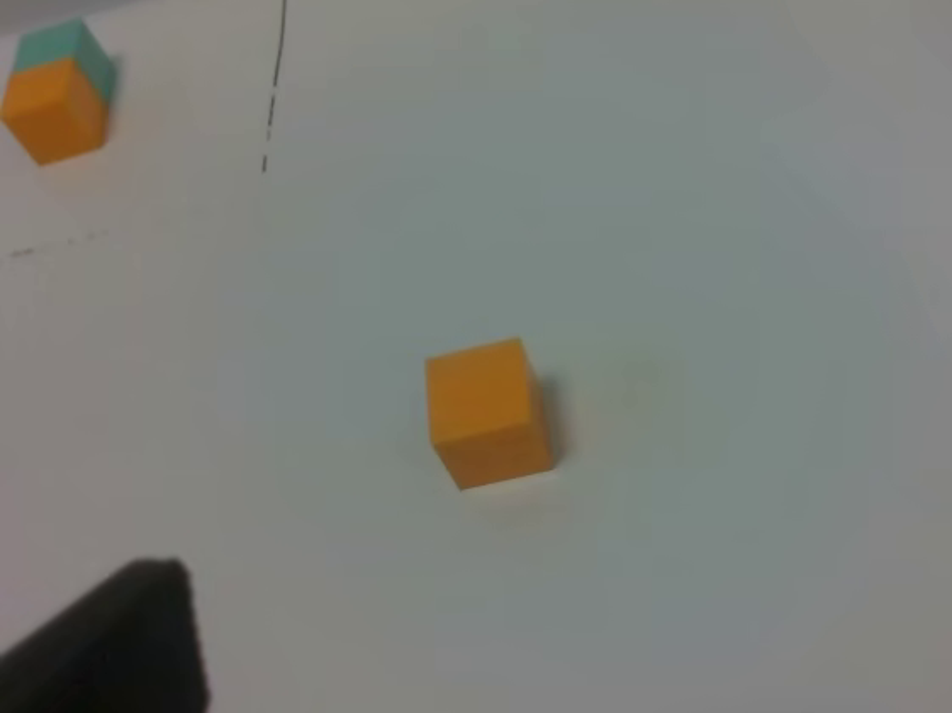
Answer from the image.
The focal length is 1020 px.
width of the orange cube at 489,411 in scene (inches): 1.7
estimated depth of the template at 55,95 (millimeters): 590
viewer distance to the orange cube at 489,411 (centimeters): 38.2
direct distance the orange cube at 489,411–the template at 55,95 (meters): 0.371
